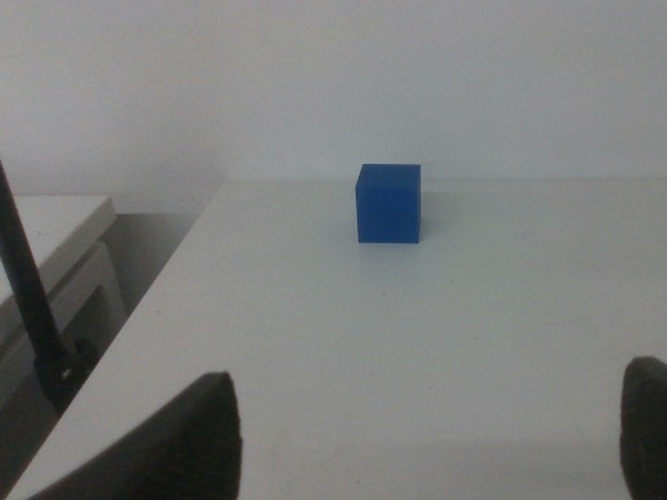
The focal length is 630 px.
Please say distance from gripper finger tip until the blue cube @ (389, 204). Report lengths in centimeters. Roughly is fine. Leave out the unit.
40
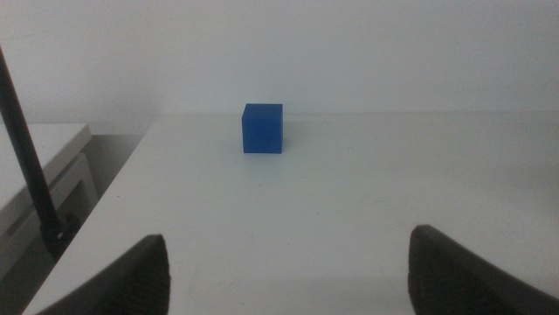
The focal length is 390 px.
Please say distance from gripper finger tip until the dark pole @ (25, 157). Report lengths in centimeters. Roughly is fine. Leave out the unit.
40
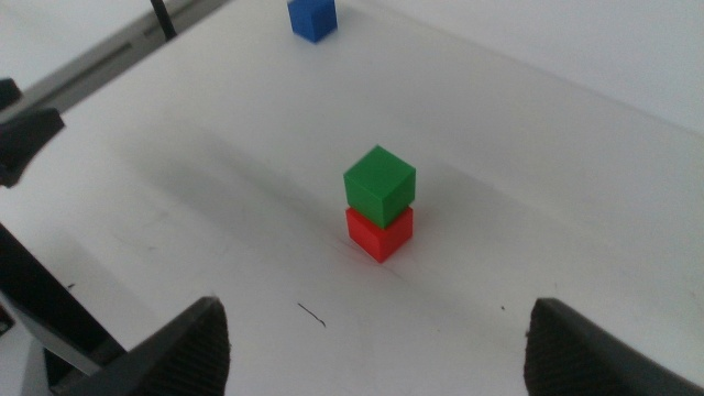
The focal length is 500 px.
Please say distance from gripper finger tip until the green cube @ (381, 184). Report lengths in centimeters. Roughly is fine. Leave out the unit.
34
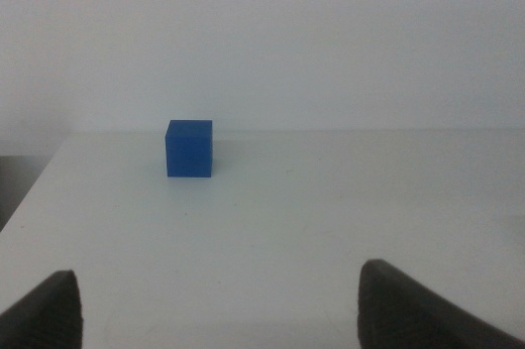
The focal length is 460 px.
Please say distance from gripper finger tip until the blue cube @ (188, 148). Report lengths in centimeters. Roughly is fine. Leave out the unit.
40
